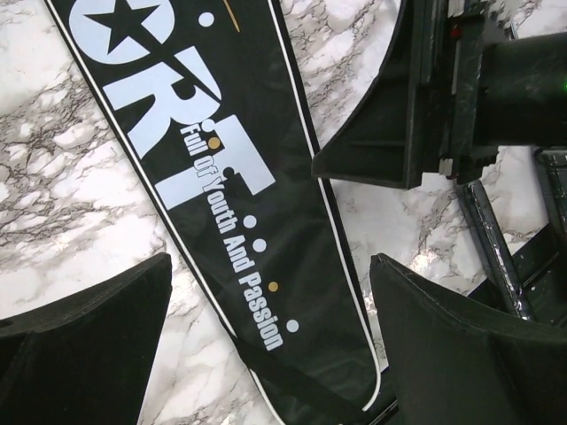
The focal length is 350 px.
Work out how far the spot at <395, 279> is from the camera's viewpoint. (Unit: centimeters) Answer: about 11.5cm
In this image, which is closer: the spot at <329, 410> or the spot at <452, 395>? Answer: the spot at <452, 395>
I'd like the distance from the camera to the spot at <222, 212>. (Unit: centimeters) Answer: about 32.6cm
Checking: how far is the spot at <24, 36> from the spot at <222, 212>? (Unit: centimeters) Answer: about 28.6cm
Less than 50cm from the camera: is that where the spot at <24, 36> is? Reply YES or NO. Answer: YES
Tell me how far it is between the spot at <492, 112> and the spot at <81, 367>. (Unit: centimeters) Answer: about 20.3cm
Depth of the spot at <81, 367> from the viewer? (Unit: centimeters) Answer: about 8.3cm
